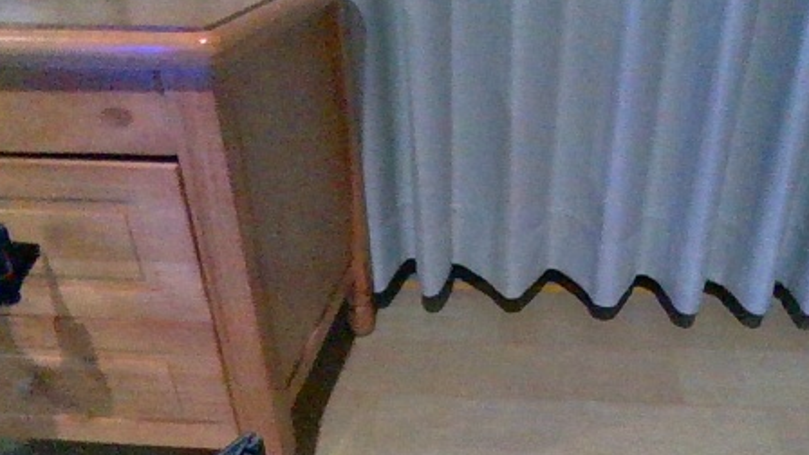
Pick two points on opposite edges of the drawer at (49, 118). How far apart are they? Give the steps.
True size: about 4.7 cm
Opposite edges: (49, 91), (49, 152)
Apparent size = 152 - 91 = 61 px
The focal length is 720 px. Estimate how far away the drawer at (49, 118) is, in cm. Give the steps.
Distance from the camera = focal length * true size / apparent size = 720 * 4.7 / 61 = 55.5 cm
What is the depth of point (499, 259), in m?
1.068
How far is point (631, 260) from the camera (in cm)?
106.3
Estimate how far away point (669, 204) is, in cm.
101.1
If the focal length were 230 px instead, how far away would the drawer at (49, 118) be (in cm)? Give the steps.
Distance from the camera = focal length * true size / apparent size = 230 * 4.7 / 61 = 17.7 cm
